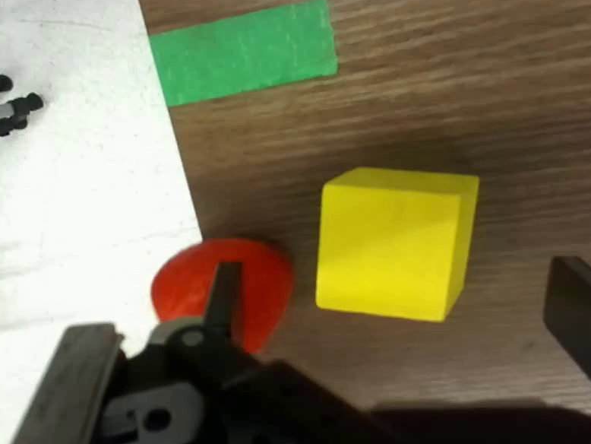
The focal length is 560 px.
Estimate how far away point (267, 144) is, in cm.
19.0
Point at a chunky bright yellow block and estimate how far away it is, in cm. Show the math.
Position in the image: (397, 213)
Edge pixels: (389, 316), (401, 170)
Span in pixels = √((401 − 389)² + (316 − 170)²) = 146 px
Actual span ≈ 4.4 cm
Depth = focal length × actual span / span in pixels = 560 × 4.4 / 146 = 16.9 cm
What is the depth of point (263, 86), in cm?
18.3
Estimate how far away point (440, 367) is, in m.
0.20
